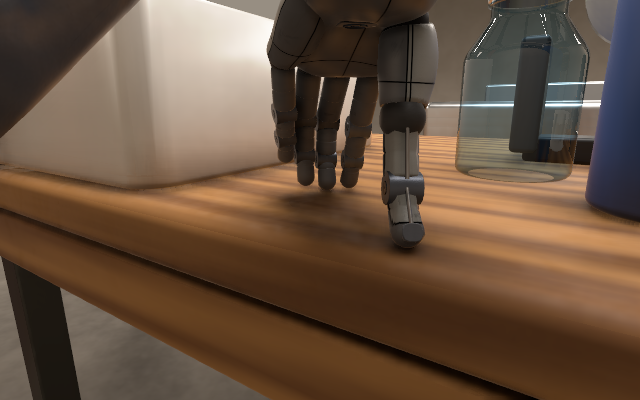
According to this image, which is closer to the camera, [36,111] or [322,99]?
[322,99]

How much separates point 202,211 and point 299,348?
0.104 metres

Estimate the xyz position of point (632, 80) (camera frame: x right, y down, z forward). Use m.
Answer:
(0.169, -0.065, 0.203)

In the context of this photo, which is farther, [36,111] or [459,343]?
[36,111]

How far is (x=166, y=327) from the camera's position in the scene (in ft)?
0.875

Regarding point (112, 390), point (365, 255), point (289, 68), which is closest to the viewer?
point (365, 255)

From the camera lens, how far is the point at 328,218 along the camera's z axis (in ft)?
0.730

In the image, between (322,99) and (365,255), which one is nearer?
(365,255)

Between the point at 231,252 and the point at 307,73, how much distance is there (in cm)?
11.7

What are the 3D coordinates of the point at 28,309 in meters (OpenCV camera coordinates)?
(-0.419, 0.157, 0.540)

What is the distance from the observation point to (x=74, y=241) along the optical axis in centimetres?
32.2

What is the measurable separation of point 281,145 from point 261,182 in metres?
0.080

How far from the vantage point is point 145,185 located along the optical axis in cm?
29.5

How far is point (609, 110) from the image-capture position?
220mm

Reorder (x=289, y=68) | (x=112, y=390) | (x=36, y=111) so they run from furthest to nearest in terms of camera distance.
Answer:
(x=112, y=390), (x=36, y=111), (x=289, y=68)

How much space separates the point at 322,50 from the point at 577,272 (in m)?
0.157

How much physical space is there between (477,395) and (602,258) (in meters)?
0.081

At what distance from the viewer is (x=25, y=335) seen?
1.822ft

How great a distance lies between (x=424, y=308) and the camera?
0.504 ft

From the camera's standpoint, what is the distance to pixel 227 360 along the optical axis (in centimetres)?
23.5

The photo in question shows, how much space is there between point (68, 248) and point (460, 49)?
24.889 ft

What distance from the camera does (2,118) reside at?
0.041 metres

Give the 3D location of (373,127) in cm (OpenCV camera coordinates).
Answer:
(114.8, -155.5, 805.6)
